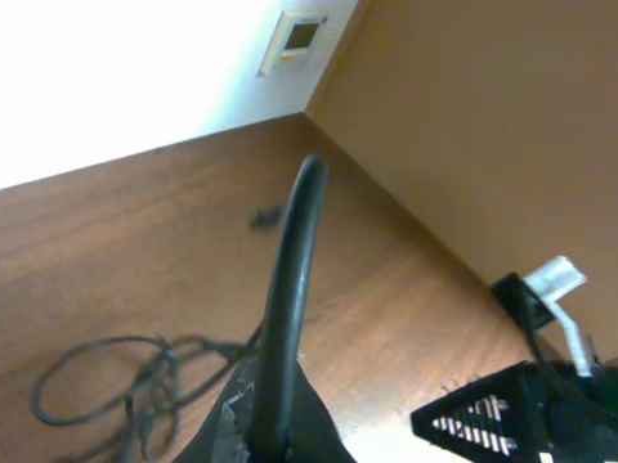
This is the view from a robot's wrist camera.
<question>Depth of the spot at pixel (550, 130) from the viewer? (in mm)</question>
<answer>759 millimeters</answer>
<question>Depth of the spot at pixel (372, 175) from the viewer? (in mm)</question>
<answer>1019 millimeters</answer>
<question>Depth of the spot at pixel (375, 183) from the viewer? (in mm)</question>
<answer>1005 millimeters</answer>
<question>Depth of the spot at pixel (551, 190) from the viewer? (in mm)</question>
<answer>793 millimeters</answer>
<question>Depth of the spot at pixel (594, 440) from the viewer? (in mm)</question>
<answer>250 millimeters</answer>
<question>Depth of the spot at pixel (317, 85) from the viewer? (in mm)</question>
<answer>1019 millimeters</answer>
<question>If I'm looking through this camera, how far away is the spot at pixel (442, 148)? (in mm)</question>
<answer>893 millimeters</answer>
<question>Using depth, how far is the spot at pixel (317, 85) from the spot at pixel (375, 183)? (in mm)</question>
<answer>277 millimeters</answer>
